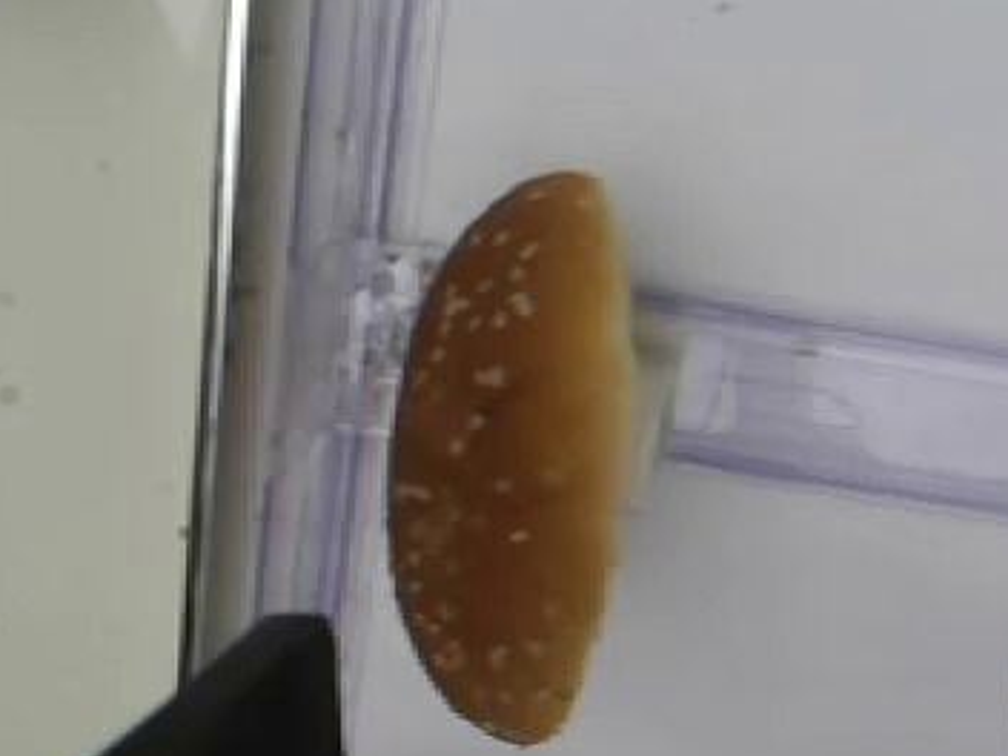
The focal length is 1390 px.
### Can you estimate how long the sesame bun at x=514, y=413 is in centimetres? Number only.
8.3

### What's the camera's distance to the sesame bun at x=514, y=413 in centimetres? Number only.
18.7

